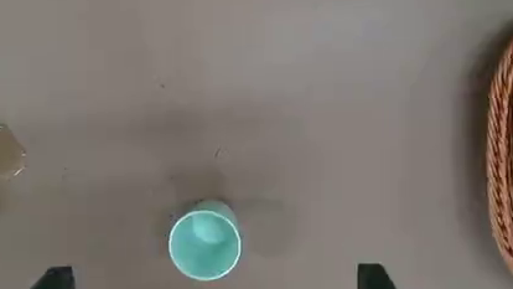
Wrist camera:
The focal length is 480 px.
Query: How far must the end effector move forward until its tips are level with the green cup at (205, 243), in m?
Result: 0.390 metres forward.
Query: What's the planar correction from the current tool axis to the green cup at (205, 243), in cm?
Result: It's 4.2 centimetres to the left and 16.0 centimetres down.
